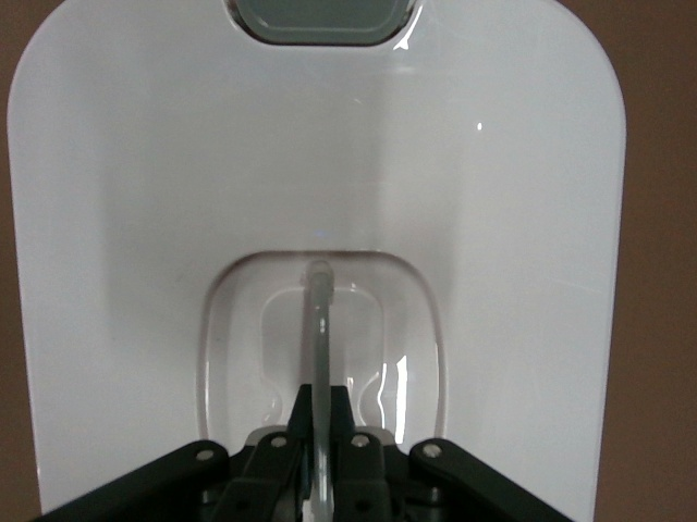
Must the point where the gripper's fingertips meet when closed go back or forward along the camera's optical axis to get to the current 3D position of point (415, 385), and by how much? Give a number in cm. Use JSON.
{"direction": "forward", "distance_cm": 2.4}

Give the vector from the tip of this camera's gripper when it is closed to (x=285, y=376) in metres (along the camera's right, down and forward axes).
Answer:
(-0.018, -0.014, 0.019)

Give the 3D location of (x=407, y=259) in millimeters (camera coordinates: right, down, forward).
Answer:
(24, -3, 181)

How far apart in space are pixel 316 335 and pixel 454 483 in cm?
7.8

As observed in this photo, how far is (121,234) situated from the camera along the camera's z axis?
0.173 meters

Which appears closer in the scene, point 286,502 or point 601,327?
point 286,502

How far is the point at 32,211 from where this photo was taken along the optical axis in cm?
17.0

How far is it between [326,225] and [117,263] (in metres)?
0.088

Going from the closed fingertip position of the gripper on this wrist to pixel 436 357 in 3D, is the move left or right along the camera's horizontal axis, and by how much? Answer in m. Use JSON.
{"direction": "right", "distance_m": 0.048}

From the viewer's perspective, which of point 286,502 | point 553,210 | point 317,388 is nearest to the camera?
point 286,502

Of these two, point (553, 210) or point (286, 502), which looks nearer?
point (286, 502)

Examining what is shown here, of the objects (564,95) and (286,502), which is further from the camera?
(564,95)

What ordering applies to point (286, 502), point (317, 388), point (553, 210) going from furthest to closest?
point (553, 210) → point (317, 388) → point (286, 502)

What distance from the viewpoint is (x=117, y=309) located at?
176 millimetres

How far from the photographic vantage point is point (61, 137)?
0.547 feet

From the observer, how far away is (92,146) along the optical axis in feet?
0.552

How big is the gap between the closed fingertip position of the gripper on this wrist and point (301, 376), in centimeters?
2.6

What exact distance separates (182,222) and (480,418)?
15.5 cm

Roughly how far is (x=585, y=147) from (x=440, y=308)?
0.296ft

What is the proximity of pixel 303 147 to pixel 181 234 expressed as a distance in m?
0.062

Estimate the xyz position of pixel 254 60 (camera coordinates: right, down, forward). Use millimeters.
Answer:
(-38, -81, 165)

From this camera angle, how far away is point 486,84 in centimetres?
17.0

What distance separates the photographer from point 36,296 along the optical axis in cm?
17.1

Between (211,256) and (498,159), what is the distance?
126mm

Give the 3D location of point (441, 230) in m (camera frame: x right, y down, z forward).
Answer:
(0.038, -0.015, 0.179)

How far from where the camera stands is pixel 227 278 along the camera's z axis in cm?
18.0

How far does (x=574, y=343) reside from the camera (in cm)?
18.6
